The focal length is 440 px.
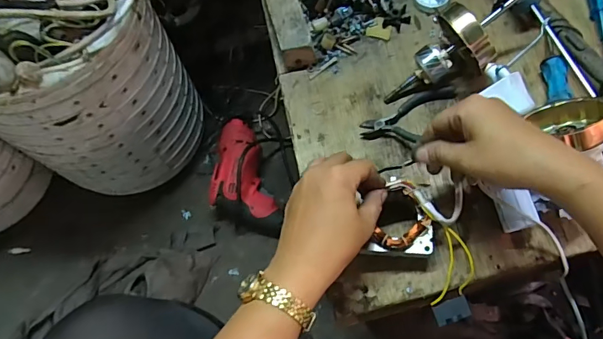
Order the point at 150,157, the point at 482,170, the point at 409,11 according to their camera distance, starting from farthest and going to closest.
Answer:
the point at 150,157, the point at 409,11, the point at 482,170

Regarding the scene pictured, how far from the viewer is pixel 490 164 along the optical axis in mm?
309

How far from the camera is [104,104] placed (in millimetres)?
619

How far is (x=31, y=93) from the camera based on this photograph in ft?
1.83

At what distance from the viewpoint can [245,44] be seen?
935 mm

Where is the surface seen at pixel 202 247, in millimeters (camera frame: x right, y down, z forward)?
(-171, 139, 817)

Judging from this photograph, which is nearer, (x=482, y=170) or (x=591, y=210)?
(x=591, y=210)

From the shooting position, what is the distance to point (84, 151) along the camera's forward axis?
2.240ft

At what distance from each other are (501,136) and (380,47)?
0.27 meters

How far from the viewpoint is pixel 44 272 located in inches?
34.02

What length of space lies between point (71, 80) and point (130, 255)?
382 mm

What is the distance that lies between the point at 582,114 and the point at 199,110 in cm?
64.7

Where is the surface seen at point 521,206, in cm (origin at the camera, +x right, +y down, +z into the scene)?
(21.4, 3.6, 40.1)

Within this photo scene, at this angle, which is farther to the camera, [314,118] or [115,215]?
[115,215]

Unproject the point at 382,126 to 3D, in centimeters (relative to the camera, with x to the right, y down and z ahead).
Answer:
(9.2, -4.9, 48.5)

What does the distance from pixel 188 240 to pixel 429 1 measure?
22.73 inches

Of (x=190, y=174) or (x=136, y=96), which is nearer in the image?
(x=136, y=96)

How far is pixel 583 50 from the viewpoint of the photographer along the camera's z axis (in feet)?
1.49

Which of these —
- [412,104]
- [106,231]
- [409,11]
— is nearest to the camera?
[412,104]

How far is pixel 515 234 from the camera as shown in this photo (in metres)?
0.42

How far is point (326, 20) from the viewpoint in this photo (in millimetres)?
551

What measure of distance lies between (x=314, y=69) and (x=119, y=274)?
52.0 centimetres

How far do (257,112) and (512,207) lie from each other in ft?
2.00
